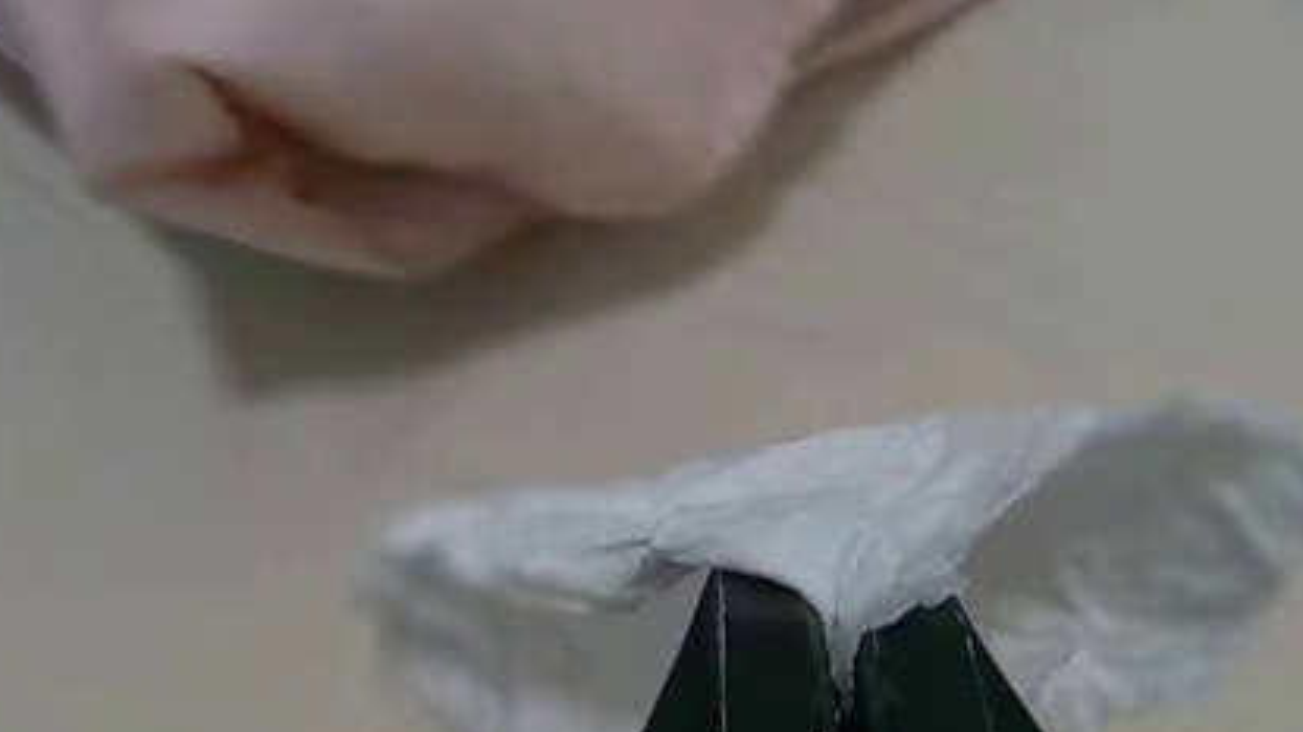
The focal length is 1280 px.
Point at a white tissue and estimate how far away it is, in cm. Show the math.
Location: (1116, 548)
Endpoints: (381, 638), (1298, 560)
Span in pixels = √((1298 - 381)² + (638 - 560)²) = 920 px
Real span ≈ 9.4 cm
Distance = focal length × real span / span in pixels = 1280 × 9.4 / 920 = 13.1 cm
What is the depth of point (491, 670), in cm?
13.0
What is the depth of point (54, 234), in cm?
32.8
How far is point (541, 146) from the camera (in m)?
0.24
